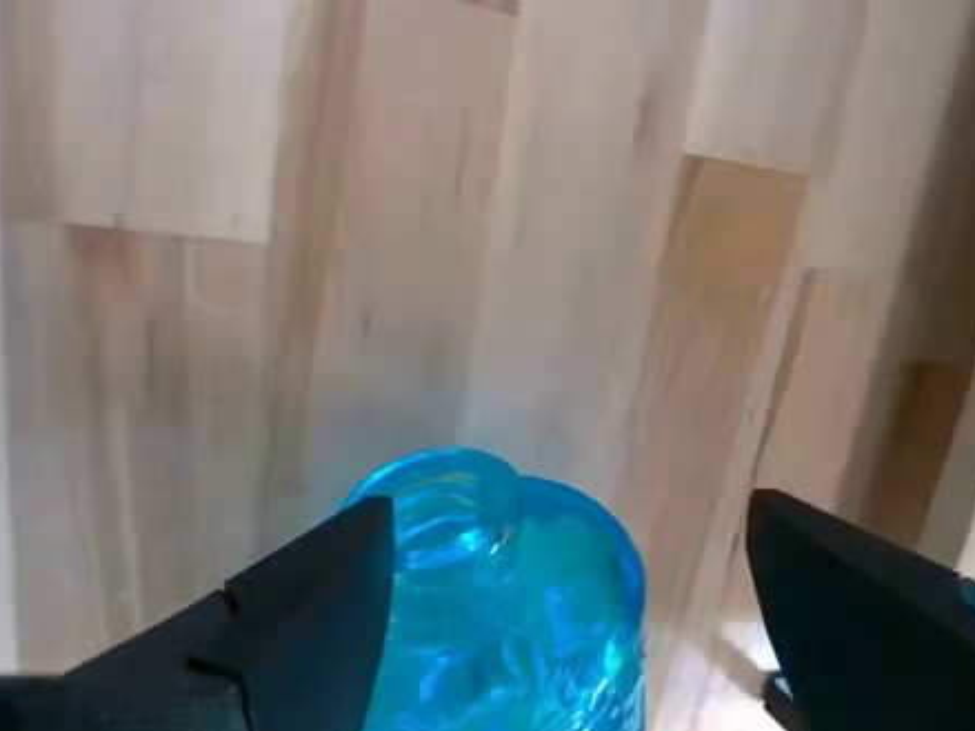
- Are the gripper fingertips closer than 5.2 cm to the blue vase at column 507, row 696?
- Yes.
